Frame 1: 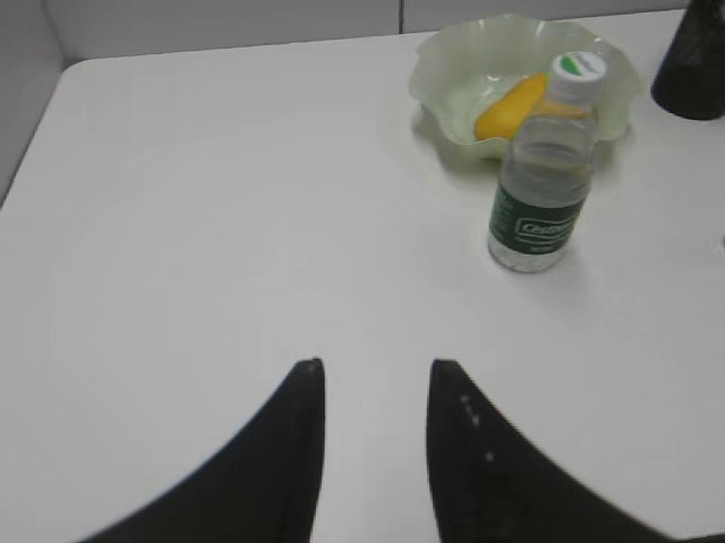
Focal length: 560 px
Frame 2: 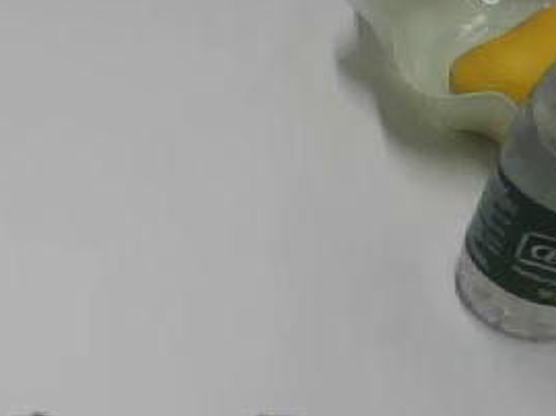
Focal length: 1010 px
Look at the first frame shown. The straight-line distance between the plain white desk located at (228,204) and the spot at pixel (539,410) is thirty-one centimetres.
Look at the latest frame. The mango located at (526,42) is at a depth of fifty-five centimetres.
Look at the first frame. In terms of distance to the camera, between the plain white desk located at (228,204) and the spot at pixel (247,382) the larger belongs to the plain white desk located at (228,204).
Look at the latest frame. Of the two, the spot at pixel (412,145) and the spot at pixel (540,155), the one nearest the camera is the spot at pixel (540,155).
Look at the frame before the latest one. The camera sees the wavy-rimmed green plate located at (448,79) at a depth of fifty-seven centimetres.
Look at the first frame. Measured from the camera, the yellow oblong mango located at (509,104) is fifty centimetres away.
